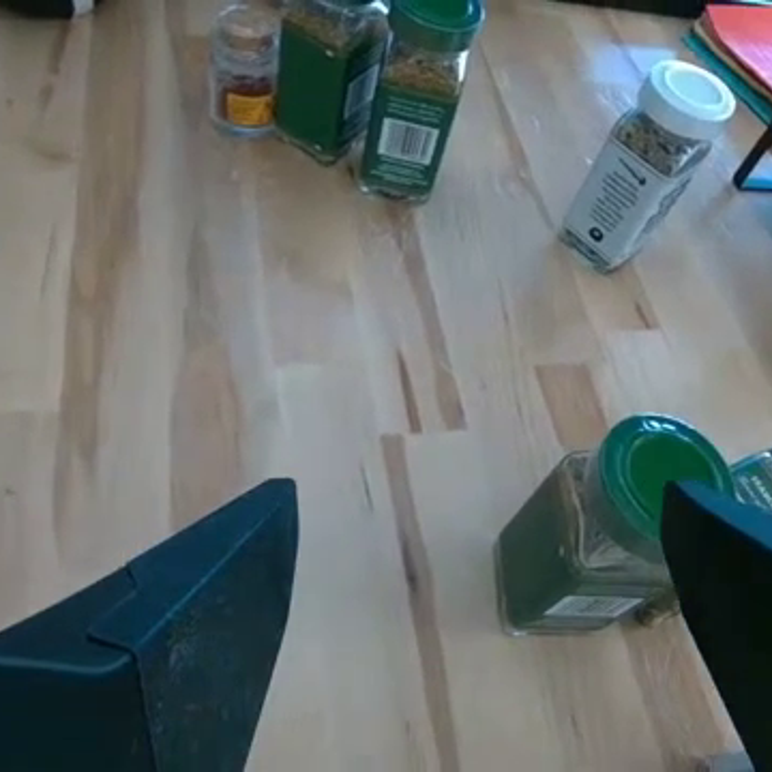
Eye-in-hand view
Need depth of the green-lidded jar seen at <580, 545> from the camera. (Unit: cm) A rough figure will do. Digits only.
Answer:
22
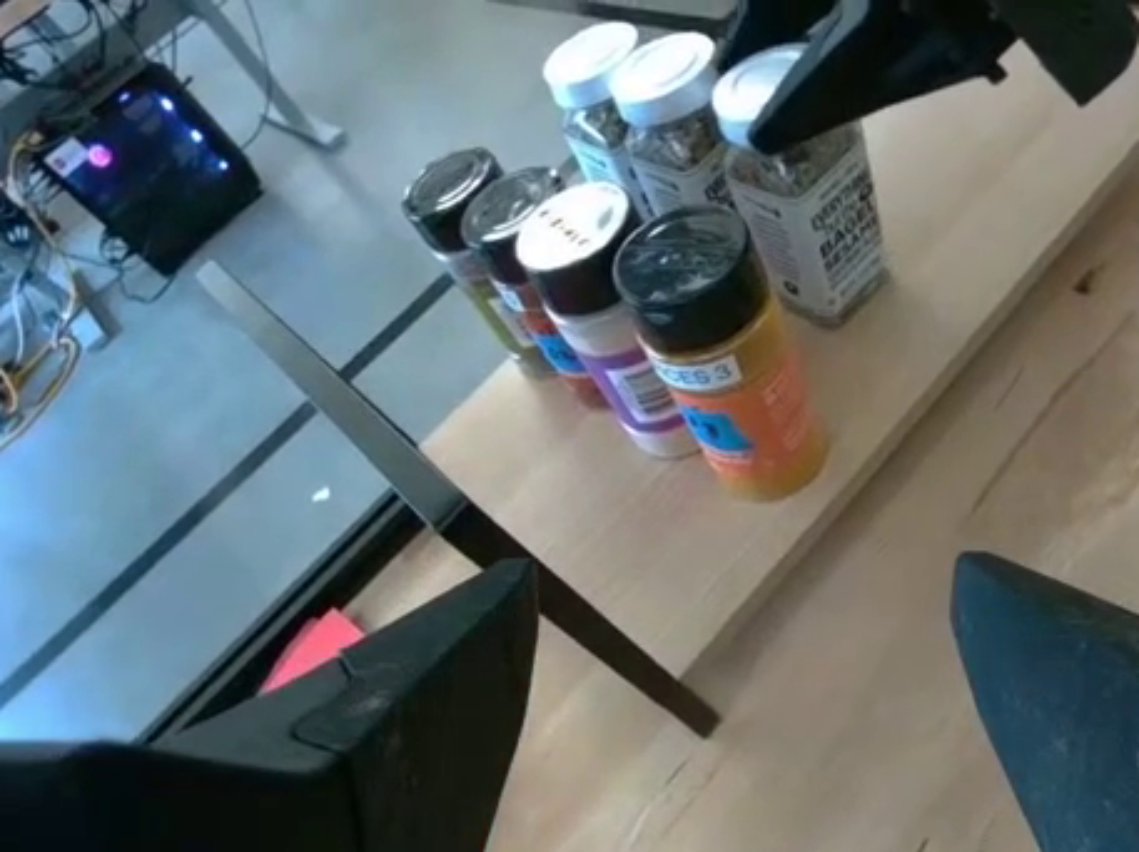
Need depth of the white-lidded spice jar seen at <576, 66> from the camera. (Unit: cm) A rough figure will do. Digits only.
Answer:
34
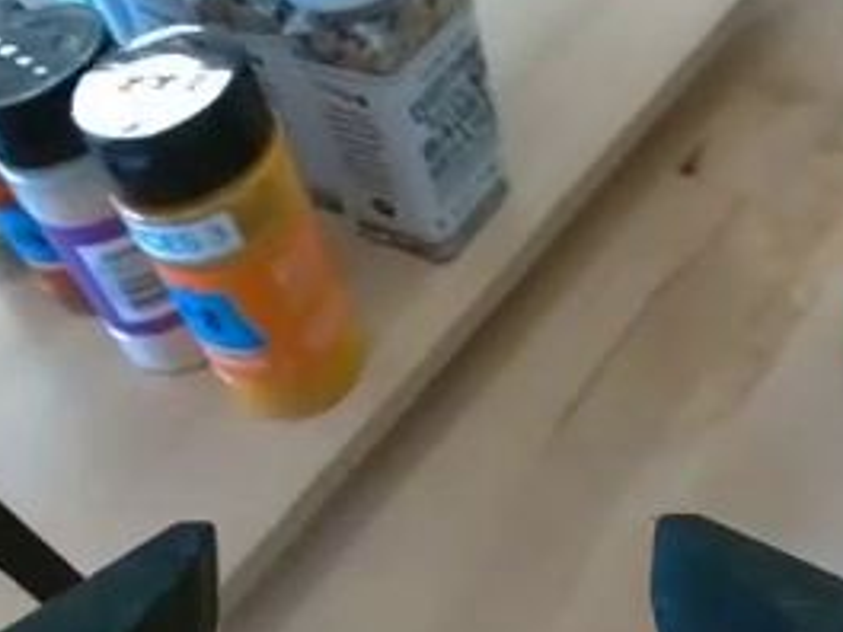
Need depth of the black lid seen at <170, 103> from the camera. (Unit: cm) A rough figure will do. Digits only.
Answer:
24
